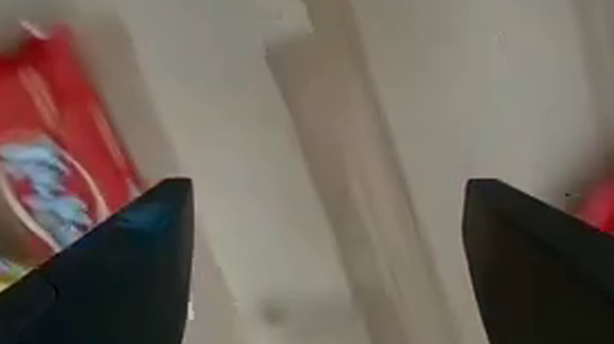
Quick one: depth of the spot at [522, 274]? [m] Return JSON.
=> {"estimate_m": 0.092}
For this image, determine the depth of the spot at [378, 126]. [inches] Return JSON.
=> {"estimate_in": 7.5}
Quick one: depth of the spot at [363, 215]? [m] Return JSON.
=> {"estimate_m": 0.200}
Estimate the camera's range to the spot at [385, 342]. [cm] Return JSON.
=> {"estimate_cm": 21.6}
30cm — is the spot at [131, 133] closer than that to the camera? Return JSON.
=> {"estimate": true}
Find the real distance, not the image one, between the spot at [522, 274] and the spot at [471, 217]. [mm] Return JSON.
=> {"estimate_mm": 19}
